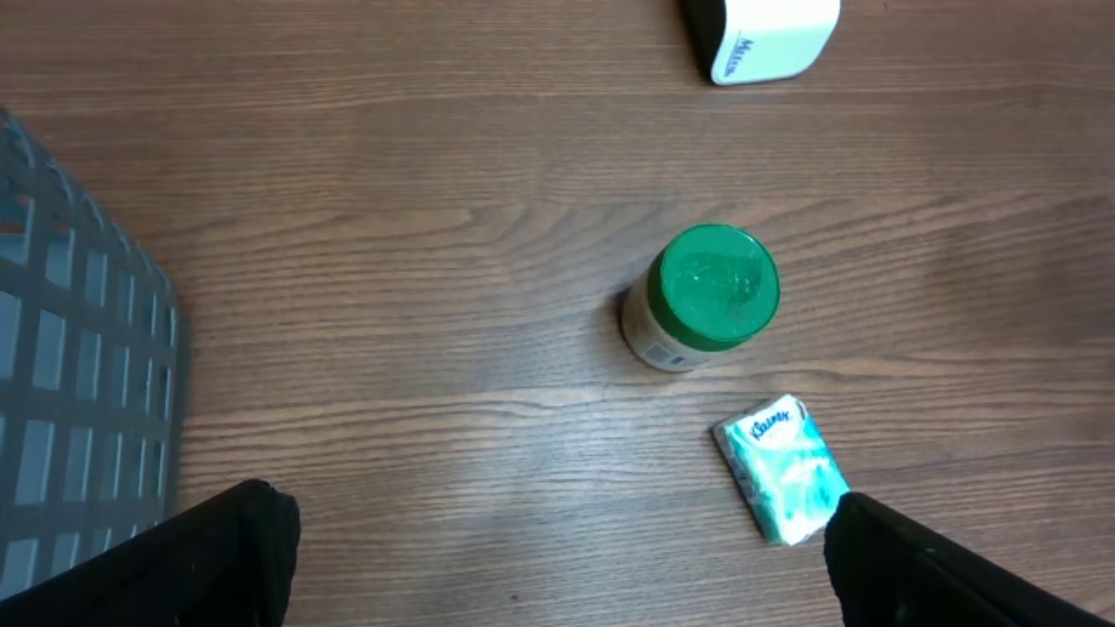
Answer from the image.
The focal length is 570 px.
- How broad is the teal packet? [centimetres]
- The breadth of the teal packet is about 6 cm.
